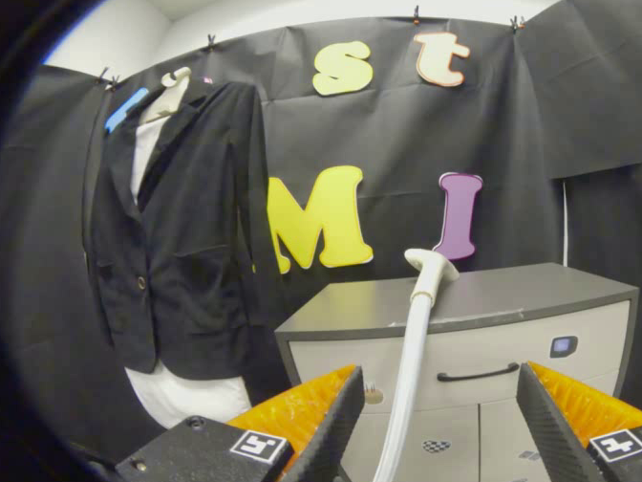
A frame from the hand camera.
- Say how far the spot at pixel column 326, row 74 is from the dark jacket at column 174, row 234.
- 0.692 m
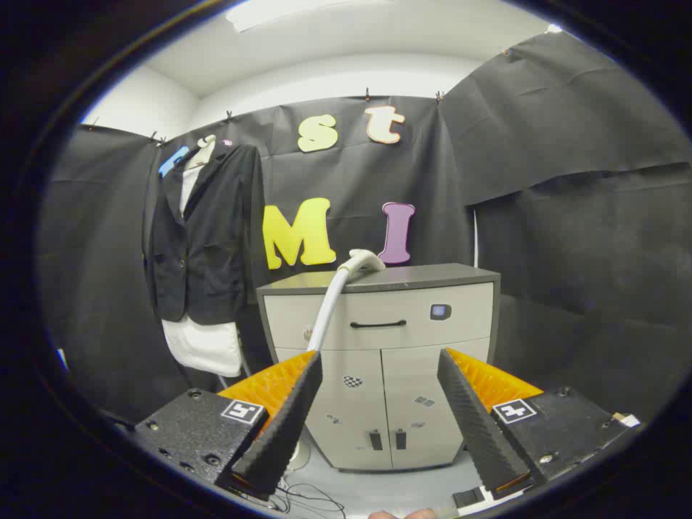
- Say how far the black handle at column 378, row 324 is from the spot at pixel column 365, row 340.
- 0.059 m
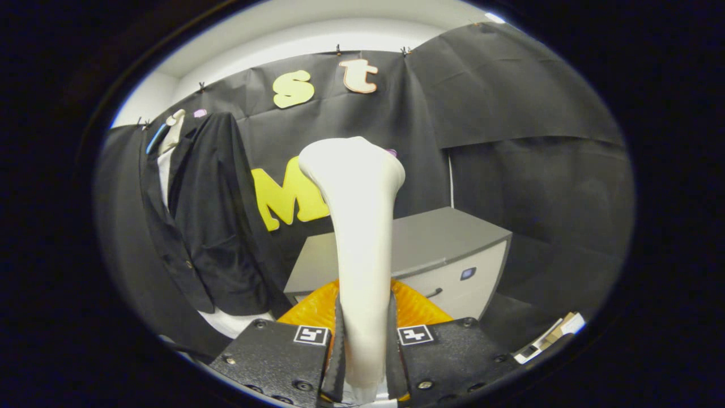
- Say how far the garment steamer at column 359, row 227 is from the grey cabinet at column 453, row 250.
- 0.335 m
